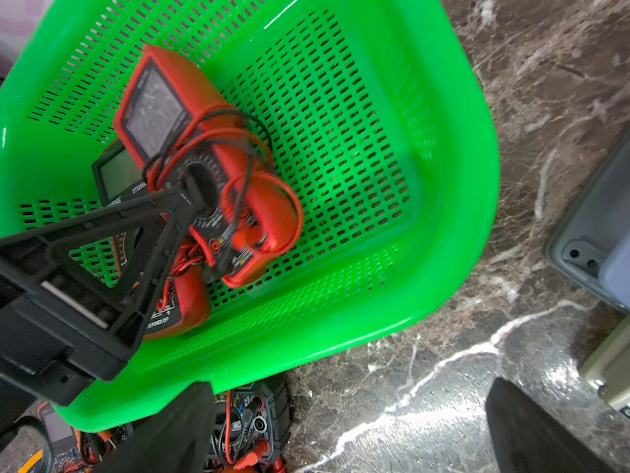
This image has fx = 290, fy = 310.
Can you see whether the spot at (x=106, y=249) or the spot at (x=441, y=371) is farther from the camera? The spot at (x=106, y=249).
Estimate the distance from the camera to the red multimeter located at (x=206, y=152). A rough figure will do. About 23 cm.
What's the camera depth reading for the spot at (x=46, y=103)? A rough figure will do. About 27 cm.
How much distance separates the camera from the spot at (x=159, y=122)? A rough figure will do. About 25 cm.
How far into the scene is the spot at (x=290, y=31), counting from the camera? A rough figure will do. About 24 cm.
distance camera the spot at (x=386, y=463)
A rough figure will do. About 23 cm.
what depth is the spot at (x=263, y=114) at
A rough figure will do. About 26 cm.
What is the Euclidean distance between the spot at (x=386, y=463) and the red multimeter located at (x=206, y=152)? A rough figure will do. About 27 cm.
